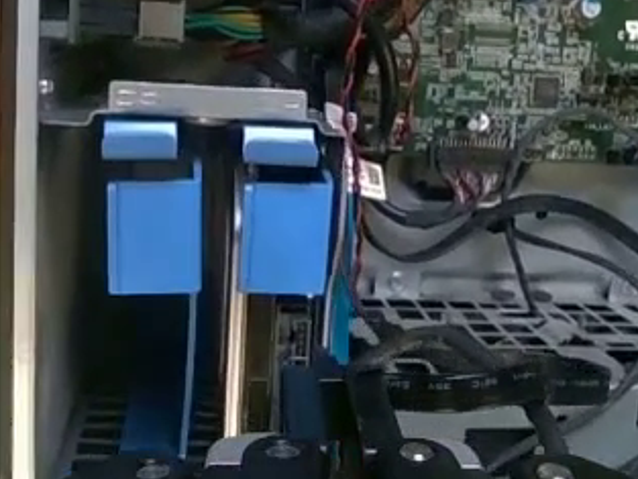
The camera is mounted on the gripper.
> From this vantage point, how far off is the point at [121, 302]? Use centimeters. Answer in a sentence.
The point at [121, 302] sits 32 centimeters from the camera.
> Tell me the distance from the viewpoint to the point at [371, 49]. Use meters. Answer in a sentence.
The depth of the point at [371, 49] is 0.26 meters.
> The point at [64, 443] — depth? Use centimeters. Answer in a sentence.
From where the picture was taken, the point at [64, 443] is about 25 centimeters away.
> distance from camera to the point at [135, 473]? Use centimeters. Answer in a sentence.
From where the picture was taken, the point at [135, 473] is about 10 centimeters away.
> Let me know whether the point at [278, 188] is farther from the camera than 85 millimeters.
Yes
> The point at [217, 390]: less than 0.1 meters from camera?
No
